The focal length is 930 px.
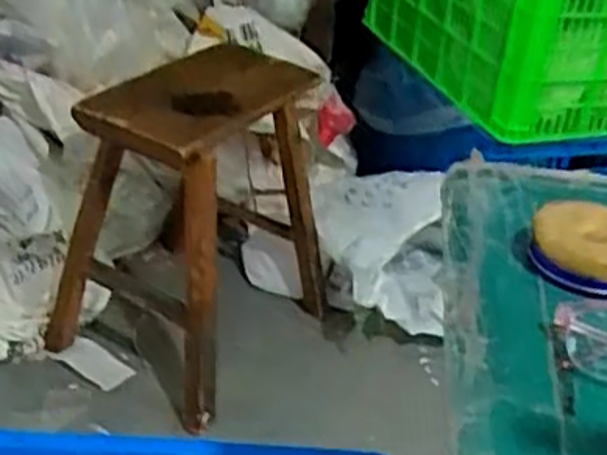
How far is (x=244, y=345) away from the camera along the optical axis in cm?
176.1

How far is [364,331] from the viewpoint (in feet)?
5.470

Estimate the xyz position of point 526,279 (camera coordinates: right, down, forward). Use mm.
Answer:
(131, 31, 540)

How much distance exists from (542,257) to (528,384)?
0.107 meters

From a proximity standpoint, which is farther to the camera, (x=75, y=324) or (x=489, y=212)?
(x=75, y=324)

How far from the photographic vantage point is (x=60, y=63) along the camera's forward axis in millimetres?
1576

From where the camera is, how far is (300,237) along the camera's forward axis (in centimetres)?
168.6

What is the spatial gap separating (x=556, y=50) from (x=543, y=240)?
107.6cm

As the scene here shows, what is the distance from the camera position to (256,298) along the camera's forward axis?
5.840ft

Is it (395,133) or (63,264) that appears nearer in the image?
(63,264)

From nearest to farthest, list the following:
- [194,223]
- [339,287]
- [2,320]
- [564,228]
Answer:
[564,228], [194,223], [2,320], [339,287]

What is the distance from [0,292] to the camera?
1507 millimetres

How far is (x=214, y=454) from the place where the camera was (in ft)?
2.994

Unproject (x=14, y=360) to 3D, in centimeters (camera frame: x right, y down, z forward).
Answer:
(-46.7, 21.6, 151.3)

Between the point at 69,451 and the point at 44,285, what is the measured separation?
673mm

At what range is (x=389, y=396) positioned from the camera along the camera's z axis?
5.286ft

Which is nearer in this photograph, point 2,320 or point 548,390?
point 548,390

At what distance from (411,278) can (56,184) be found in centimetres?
64.2

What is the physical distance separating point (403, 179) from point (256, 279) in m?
0.383

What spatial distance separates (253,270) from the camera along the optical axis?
1774mm

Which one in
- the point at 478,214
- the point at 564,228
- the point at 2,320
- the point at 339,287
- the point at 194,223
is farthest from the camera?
the point at 339,287

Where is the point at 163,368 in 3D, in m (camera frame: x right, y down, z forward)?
(-0.248, 0.249, 1.644)

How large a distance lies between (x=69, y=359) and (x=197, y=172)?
0.442 meters
